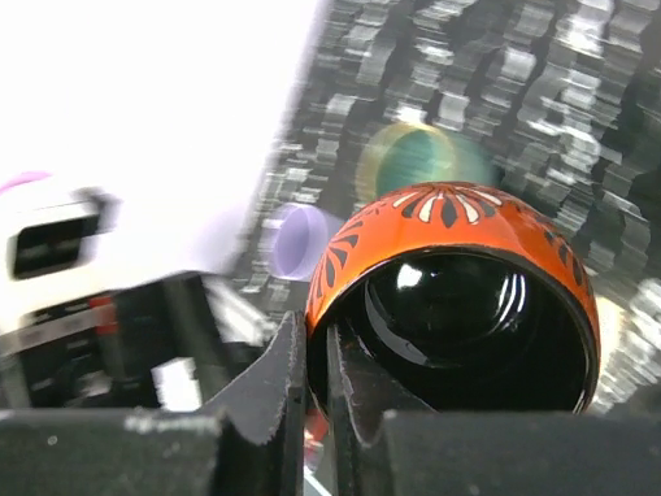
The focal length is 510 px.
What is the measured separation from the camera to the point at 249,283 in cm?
74.4

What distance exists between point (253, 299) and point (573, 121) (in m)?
0.466

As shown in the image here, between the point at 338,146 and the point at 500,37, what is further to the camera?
the point at 338,146

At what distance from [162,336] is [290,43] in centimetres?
61.6

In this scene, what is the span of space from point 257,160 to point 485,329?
67.8cm

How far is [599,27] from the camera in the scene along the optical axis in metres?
0.446

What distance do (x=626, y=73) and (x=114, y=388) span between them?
0.450 meters

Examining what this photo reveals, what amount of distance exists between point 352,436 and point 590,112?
0.452 metres

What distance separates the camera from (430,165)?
0.501 metres

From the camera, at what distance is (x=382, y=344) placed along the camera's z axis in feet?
0.561

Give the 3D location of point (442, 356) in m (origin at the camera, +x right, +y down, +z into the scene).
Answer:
(0.038, 0.037, 0.173)

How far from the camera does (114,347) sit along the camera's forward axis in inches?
10.70

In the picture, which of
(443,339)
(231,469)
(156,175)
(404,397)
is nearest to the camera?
(231,469)

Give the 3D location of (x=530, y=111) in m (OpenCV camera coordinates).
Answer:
(0.186, -0.128, 0.477)

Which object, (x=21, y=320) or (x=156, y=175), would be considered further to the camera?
(x=156, y=175)

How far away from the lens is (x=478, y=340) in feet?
0.567

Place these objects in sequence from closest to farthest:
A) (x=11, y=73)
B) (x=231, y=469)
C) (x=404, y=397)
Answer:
(x=231, y=469), (x=404, y=397), (x=11, y=73)

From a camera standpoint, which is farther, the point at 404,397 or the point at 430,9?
the point at 430,9

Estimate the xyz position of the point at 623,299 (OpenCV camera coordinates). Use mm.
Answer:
(224, 39, 388)

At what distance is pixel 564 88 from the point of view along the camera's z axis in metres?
0.458

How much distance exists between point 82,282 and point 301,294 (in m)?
0.401

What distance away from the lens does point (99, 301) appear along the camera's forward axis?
0.892 feet

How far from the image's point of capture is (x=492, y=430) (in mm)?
33
